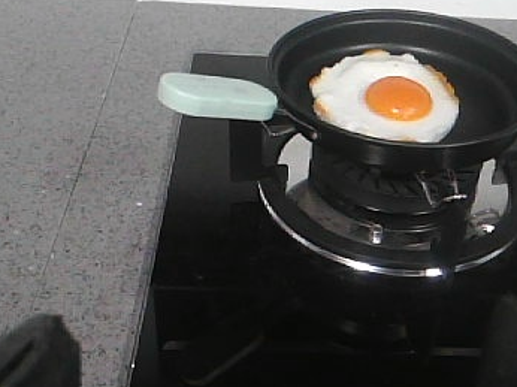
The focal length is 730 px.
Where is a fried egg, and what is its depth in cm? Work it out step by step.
Location: (387, 99)
Edges: (311, 81), (457, 107)
Size in pixels = √((457 - 311)² + (107 - 81)²) = 148 px
True size ≈ 9.0 cm
Depth = focal length × true size / size in pixels = 730 × 9.0 / 148 = 44.4 cm
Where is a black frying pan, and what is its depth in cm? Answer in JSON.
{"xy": [499, 82], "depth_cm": 46.3}
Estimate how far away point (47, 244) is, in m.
0.437
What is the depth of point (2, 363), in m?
0.090
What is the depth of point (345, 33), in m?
0.487
